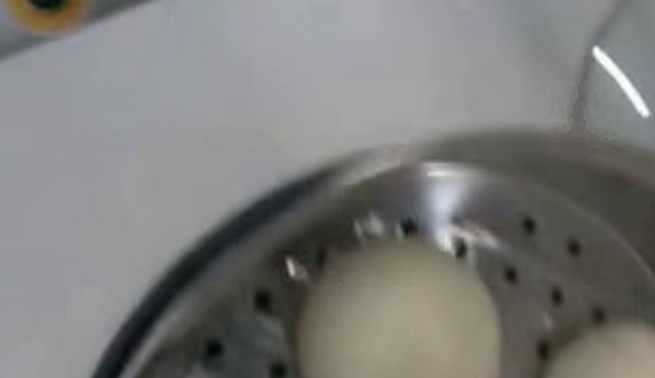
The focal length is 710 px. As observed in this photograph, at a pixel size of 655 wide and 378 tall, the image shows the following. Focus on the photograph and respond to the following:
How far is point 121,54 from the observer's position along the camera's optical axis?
401 millimetres

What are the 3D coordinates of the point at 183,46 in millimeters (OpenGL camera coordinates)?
(-76, 76, -409)

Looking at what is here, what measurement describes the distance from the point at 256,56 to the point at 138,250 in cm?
12.5

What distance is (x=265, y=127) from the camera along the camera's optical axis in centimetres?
41.8

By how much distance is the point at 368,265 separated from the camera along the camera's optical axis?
24.7 centimetres

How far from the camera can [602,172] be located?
24.1cm

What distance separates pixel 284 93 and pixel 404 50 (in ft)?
0.261

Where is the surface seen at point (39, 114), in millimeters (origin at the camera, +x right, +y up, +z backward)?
(-144, 36, -388)

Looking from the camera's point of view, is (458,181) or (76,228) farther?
(76,228)

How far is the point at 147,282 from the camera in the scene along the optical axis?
396 millimetres

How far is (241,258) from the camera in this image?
0.229m

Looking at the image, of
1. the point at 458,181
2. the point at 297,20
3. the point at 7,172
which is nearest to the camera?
the point at 458,181

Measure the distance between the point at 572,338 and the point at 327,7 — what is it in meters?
0.242

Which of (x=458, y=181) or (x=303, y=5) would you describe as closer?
(x=458, y=181)

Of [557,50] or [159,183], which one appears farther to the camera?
[557,50]

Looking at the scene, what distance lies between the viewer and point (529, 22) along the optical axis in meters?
0.465

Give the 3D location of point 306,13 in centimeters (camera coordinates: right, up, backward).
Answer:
(-1.1, 9.9, -42.8)

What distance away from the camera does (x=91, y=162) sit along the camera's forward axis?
0.393 meters

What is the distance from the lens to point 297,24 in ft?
1.399

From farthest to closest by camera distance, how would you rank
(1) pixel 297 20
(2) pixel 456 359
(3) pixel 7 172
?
(1) pixel 297 20 > (3) pixel 7 172 > (2) pixel 456 359

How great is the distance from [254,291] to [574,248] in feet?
0.452

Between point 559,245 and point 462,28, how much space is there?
205 millimetres

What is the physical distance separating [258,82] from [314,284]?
190 mm
